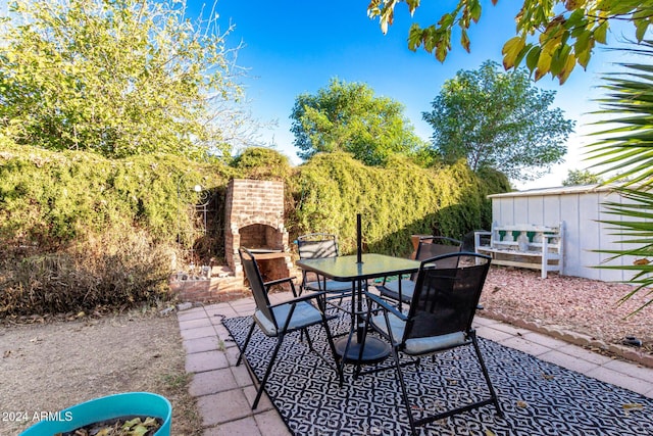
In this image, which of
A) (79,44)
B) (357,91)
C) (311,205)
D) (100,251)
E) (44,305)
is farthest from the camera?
(357,91)

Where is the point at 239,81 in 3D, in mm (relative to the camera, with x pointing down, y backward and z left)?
(-4107, -9414, 2621)

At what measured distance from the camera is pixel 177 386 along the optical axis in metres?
2.29

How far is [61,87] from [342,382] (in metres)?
8.65

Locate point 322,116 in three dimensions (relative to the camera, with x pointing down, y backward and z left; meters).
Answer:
(-5.61, -17.39, 0.20)

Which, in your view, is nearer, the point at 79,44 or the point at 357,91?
the point at 79,44

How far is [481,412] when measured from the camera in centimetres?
197

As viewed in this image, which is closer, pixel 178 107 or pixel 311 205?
pixel 311 205

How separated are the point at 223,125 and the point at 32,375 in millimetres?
8145

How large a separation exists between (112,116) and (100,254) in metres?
4.41

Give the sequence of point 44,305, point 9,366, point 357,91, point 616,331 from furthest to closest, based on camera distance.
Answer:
point 357,91, point 44,305, point 616,331, point 9,366

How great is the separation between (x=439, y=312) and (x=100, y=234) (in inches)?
203

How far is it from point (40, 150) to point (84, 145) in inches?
129

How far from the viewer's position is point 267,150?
21.0 feet

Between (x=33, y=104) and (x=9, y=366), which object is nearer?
(x=9, y=366)

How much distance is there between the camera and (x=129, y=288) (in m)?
4.14

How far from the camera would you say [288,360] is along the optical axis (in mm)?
2697

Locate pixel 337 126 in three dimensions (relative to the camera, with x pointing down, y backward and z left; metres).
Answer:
(-5.28, -18.03, -0.62)

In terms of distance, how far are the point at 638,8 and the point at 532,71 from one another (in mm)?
331

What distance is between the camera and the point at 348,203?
6668mm

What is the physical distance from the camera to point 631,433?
1735 millimetres

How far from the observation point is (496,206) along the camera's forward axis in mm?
7660

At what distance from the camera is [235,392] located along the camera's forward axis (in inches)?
87.1
